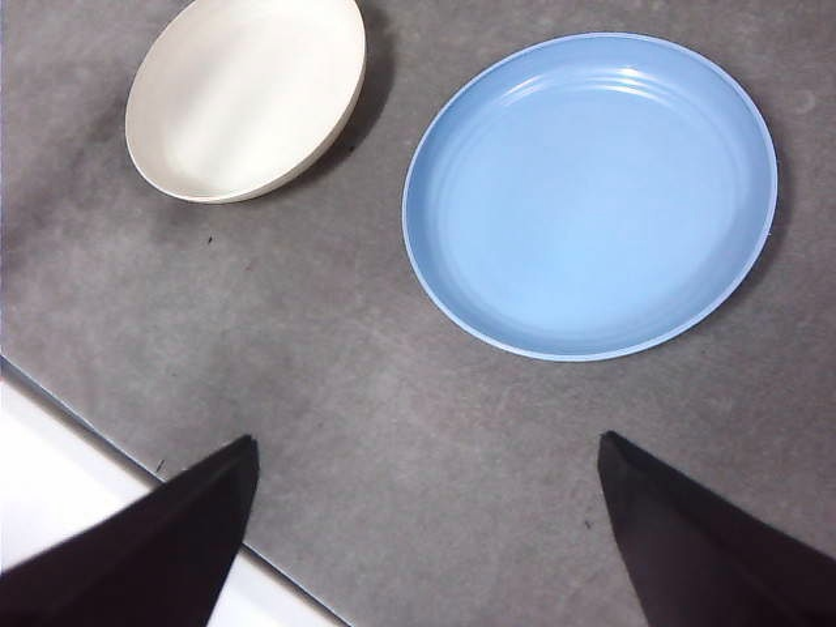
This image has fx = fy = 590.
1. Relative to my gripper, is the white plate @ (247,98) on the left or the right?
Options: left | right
left
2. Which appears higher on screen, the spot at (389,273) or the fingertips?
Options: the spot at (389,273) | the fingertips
the spot at (389,273)
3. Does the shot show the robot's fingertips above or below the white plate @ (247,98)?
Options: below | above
below
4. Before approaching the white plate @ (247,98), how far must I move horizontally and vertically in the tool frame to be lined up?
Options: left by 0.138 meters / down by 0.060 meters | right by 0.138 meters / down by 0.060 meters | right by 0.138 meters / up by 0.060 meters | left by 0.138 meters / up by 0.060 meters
left by 0.138 meters / up by 0.060 meters
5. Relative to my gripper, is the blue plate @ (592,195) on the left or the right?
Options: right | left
right
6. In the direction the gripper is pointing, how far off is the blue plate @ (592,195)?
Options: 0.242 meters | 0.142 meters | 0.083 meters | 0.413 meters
0.242 meters
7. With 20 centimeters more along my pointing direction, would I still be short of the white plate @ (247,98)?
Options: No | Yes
Yes
